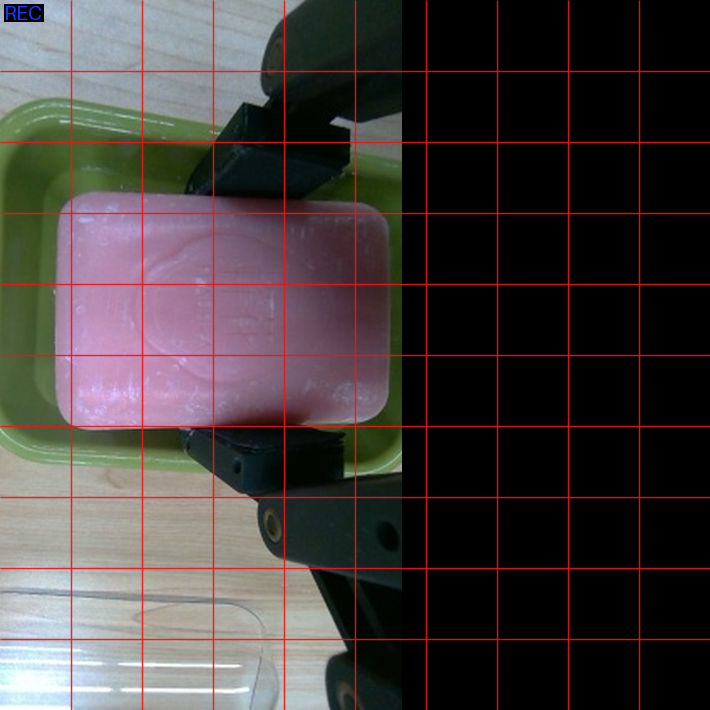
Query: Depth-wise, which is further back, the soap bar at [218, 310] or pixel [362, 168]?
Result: pixel [362, 168]
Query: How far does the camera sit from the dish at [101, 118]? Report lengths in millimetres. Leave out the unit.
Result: 85
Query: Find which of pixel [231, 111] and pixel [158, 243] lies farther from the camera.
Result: pixel [231, 111]
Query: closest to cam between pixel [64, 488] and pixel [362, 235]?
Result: pixel [362, 235]
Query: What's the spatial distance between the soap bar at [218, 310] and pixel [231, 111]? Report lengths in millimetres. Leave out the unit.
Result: 89
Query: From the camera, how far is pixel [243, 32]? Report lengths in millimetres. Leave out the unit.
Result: 117
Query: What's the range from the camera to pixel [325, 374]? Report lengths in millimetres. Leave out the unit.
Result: 71
